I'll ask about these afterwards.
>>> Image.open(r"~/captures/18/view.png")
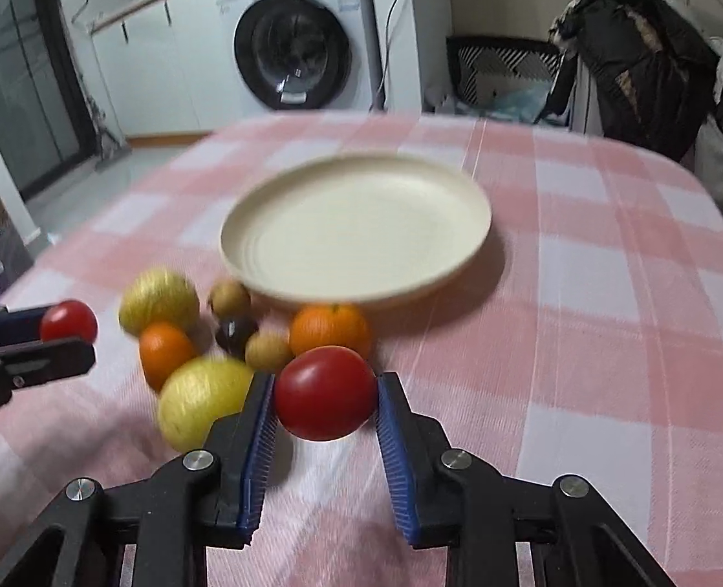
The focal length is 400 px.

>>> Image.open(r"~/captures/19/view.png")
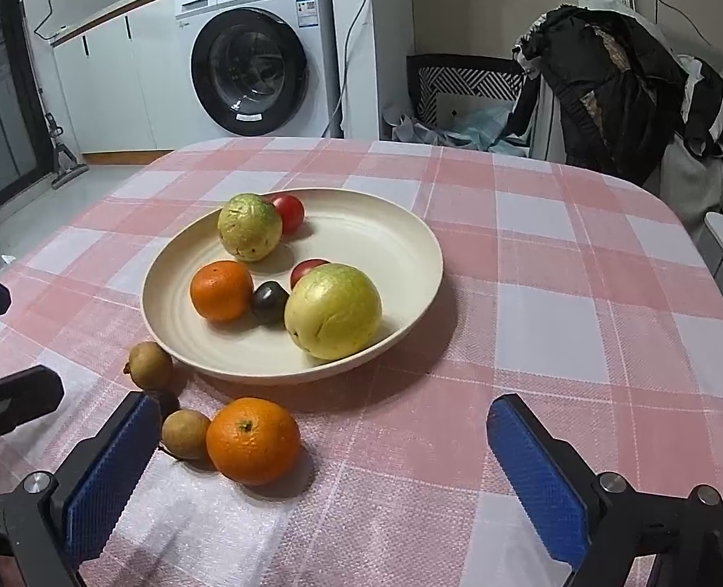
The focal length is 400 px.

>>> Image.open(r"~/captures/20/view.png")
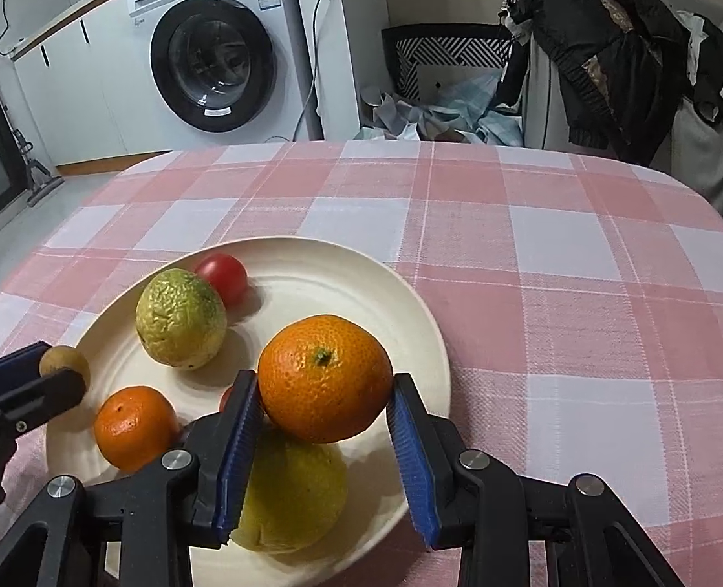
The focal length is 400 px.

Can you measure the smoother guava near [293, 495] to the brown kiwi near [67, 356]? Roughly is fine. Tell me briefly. 5 in or so.
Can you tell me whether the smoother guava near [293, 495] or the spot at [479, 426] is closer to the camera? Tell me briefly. That's the smoother guava near [293, 495].
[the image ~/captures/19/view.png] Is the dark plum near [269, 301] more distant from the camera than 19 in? Nope.
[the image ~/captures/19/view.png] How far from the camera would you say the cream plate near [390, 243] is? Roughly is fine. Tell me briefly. The depth is 11 in.
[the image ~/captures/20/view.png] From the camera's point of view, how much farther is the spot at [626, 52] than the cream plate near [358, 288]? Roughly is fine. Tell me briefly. About 12 in further away.
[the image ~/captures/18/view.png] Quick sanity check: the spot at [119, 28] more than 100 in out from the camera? Nope.
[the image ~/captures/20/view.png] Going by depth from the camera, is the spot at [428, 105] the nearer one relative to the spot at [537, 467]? Nope.
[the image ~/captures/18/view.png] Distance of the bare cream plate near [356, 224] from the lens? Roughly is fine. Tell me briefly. 12 in from the camera.
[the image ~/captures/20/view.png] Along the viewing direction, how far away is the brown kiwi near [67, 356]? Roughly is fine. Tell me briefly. It's about 6 in away.
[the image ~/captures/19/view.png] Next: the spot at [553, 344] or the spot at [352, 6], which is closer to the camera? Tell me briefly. The spot at [553, 344] is closer.
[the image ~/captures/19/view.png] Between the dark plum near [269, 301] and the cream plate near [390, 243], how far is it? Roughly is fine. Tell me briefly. roughly 4 in
